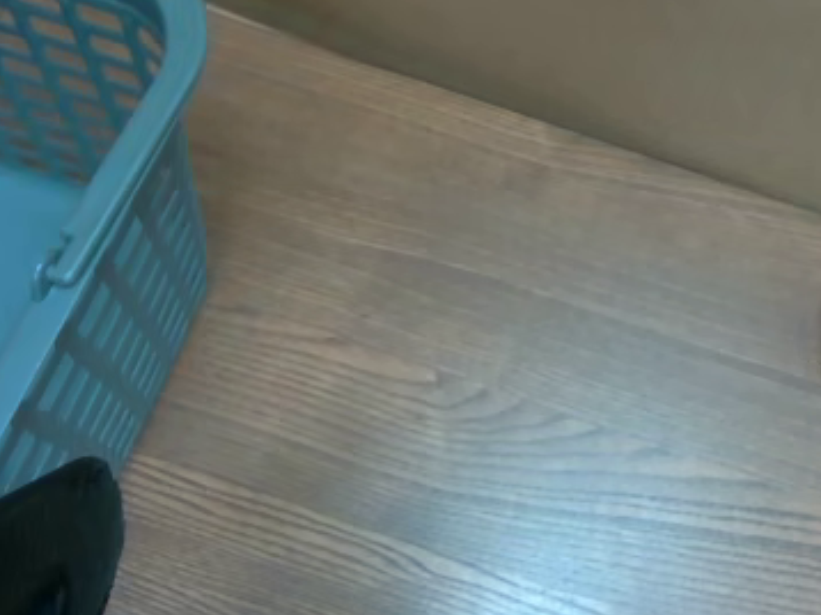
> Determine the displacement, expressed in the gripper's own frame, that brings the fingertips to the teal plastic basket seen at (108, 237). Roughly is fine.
16 centimetres left; 6 centimetres down; 20 centimetres forward
